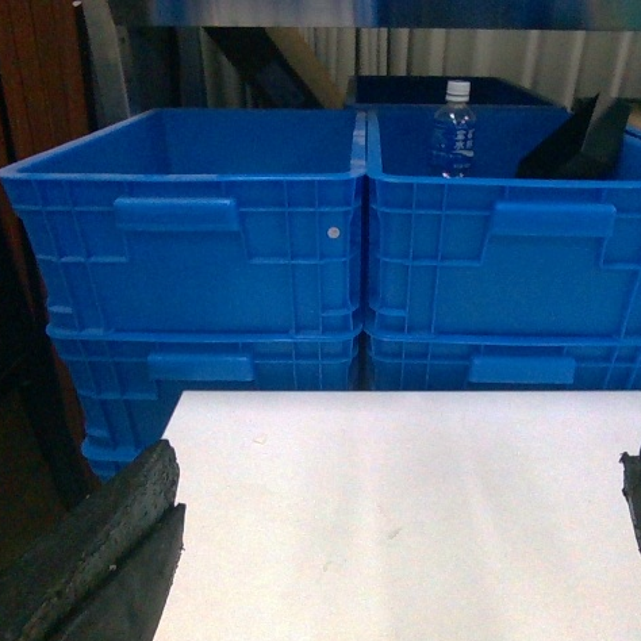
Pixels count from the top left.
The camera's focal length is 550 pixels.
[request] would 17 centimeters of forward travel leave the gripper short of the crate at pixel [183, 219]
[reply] Yes.
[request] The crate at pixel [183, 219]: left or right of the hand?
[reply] left
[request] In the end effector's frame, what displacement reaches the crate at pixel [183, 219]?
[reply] Left 15.5 centimeters; down 7.8 centimeters; forward 37.1 centimeters.
